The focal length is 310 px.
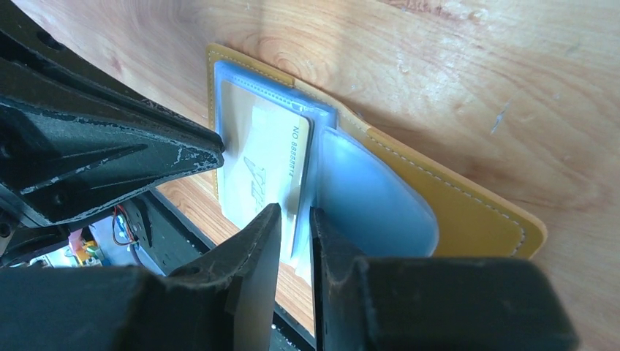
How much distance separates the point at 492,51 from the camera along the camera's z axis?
83mm

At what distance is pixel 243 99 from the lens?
5.62 inches

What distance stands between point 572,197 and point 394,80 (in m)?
0.060

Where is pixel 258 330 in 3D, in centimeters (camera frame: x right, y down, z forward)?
(-1.4, 4.6, 9.1)

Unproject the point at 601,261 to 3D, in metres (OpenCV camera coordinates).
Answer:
(0.080, 0.024, 0.084)

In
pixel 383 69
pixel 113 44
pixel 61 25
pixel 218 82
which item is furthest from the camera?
pixel 61 25

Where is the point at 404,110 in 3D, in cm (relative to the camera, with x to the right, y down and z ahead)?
(3.3, -2.1, 10.6)

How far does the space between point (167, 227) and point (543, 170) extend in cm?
33.5

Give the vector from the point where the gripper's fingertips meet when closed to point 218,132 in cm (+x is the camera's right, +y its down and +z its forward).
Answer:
(-4.1, -4.0, 1.8)

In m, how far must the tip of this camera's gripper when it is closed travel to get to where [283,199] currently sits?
0.008

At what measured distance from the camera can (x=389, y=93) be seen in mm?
107

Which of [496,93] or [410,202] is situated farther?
[410,202]

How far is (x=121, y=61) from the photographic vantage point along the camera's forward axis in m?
0.252

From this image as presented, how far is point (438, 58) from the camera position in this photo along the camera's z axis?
0.092 m

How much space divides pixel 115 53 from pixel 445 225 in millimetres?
274

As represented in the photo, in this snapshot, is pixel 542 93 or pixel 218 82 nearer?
pixel 542 93

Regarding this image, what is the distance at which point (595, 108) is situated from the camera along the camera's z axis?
0.073 meters

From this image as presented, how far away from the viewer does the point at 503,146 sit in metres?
0.090

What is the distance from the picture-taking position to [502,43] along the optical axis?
8.1 cm

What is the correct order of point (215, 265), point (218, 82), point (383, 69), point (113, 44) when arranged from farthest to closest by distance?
point (113, 44) > point (218, 82) > point (383, 69) > point (215, 265)

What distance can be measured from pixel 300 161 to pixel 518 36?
8.3 cm

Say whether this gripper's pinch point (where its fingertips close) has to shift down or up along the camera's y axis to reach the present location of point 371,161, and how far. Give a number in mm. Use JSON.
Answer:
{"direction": "up", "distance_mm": 22}

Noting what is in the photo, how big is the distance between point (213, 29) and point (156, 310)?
5.97 inches

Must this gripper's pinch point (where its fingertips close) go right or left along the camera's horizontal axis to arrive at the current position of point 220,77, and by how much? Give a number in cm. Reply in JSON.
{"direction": "left", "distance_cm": 3.5}

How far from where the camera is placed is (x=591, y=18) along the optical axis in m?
0.069

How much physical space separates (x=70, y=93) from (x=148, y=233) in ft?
0.966

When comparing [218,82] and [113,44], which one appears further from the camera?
[113,44]
